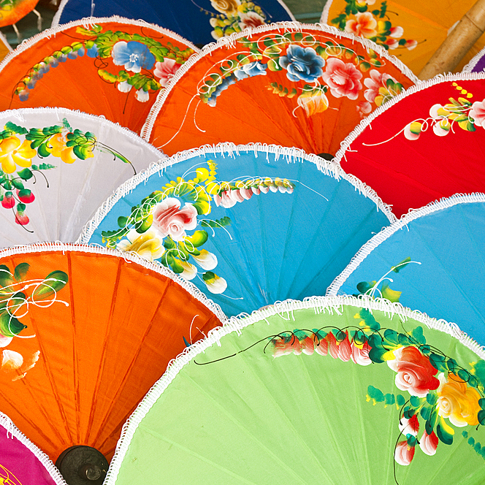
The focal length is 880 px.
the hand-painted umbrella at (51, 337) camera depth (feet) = 6
